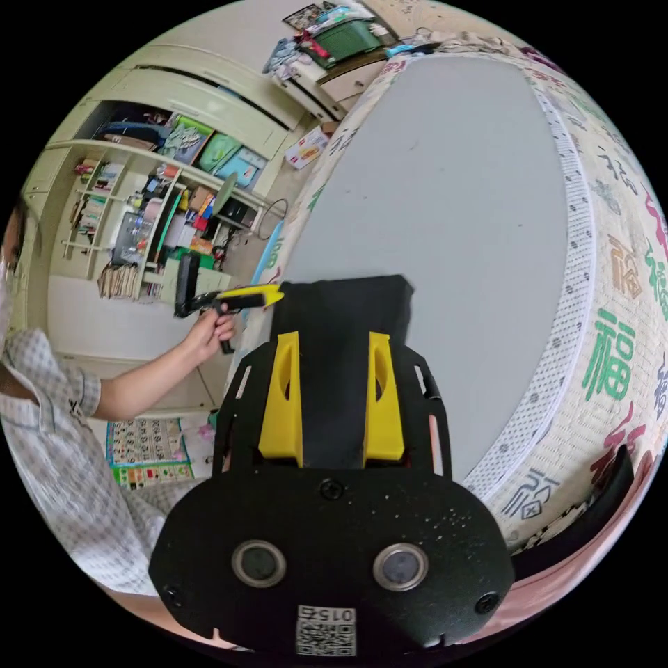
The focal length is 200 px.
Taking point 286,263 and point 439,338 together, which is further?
point 286,263

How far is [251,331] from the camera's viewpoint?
424 millimetres

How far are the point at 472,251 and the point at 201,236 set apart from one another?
7.389 feet

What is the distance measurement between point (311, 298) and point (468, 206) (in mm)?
269

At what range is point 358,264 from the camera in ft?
0.91

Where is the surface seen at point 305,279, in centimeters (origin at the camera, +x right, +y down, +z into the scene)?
(-5.6, -10.8, 34.2)

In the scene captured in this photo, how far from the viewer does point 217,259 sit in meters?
1.87

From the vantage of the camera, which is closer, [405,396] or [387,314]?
[405,396]

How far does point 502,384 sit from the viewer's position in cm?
16.0

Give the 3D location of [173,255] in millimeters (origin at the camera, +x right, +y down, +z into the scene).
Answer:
(-1504, -776, 1346)

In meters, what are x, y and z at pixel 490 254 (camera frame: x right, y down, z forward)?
(0.179, -0.098, 0.172)

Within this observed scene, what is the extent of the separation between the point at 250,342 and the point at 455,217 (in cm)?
44.5

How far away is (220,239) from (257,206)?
654mm

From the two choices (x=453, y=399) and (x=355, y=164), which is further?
(x=355, y=164)

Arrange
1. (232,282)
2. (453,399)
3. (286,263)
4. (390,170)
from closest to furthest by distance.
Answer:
(453,399) → (390,170) → (286,263) → (232,282)

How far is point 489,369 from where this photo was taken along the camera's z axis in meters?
0.17

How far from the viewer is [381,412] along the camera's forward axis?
0.07 metres

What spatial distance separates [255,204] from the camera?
4.830ft

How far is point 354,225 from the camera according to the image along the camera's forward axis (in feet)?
0.95

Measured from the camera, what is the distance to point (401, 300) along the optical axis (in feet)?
0.75

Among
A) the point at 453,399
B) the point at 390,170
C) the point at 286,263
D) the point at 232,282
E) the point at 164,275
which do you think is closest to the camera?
the point at 453,399

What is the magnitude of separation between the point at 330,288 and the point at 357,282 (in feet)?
0.15

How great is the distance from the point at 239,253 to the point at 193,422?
5.211ft
